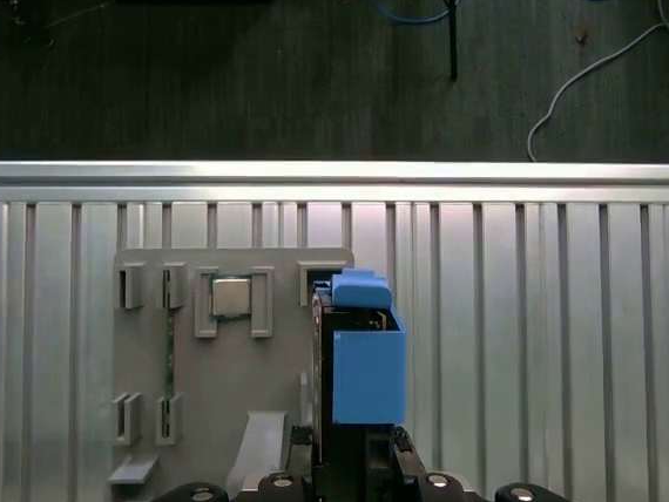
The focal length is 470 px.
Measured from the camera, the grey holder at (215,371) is 39 cm away.
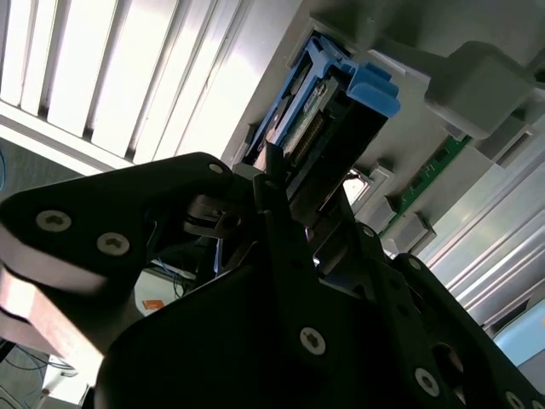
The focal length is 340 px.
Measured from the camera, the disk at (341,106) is 12 cm away.
